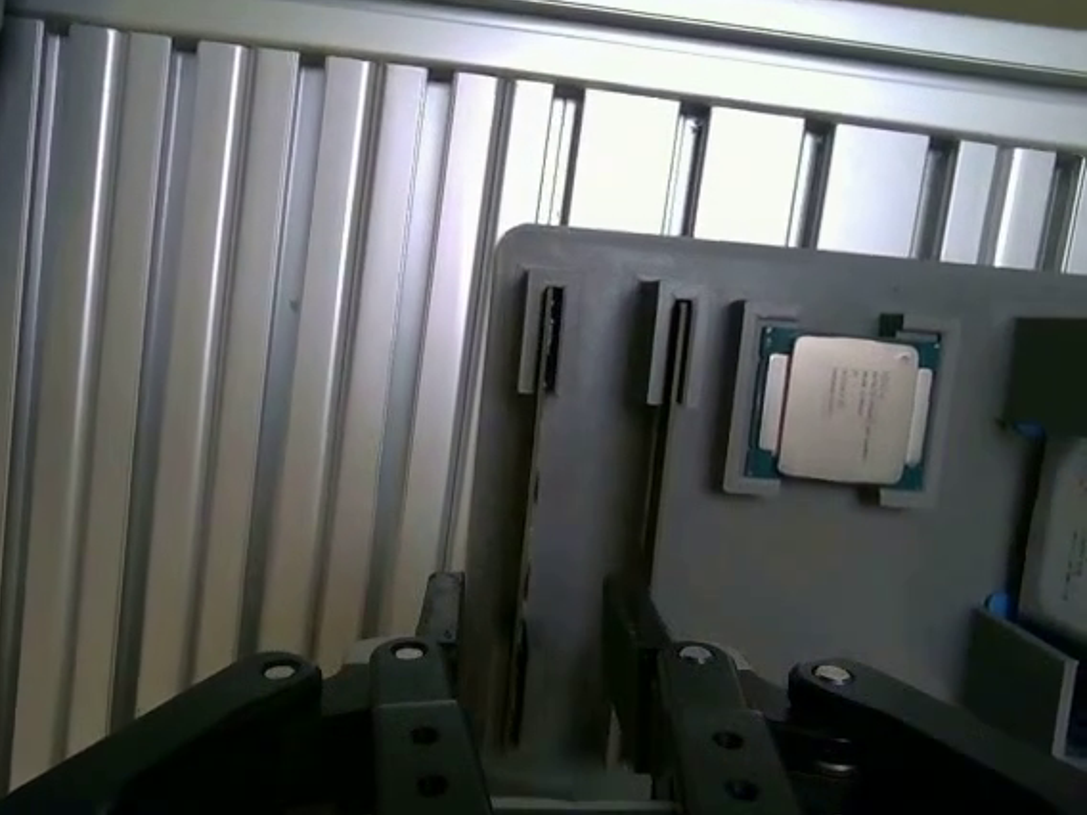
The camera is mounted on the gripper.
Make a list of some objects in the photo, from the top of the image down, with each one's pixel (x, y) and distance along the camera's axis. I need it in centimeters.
gray plastic tray: [615, 400], 23.5 cm
blue plastic object: [1001, 603], 23.6 cm

